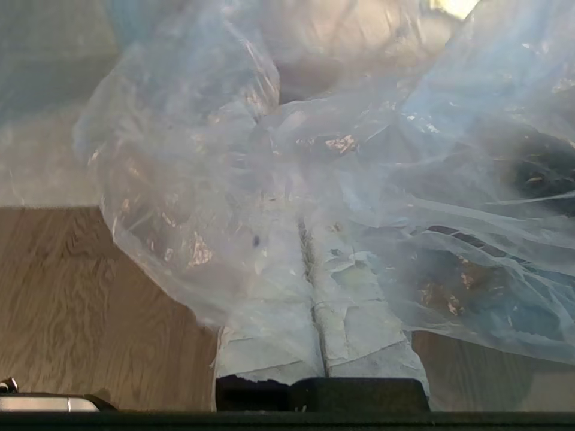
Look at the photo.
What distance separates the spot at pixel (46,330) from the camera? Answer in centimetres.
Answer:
73.1 centimetres.
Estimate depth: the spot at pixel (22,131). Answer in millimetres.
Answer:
1013 millimetres.
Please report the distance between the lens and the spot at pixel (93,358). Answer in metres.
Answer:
0.708 metres.
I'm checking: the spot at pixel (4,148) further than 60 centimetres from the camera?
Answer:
Yes.
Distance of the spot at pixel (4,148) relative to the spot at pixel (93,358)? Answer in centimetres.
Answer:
65.2 centimetres.
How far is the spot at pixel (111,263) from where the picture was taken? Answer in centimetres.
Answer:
81.1 centimetres.
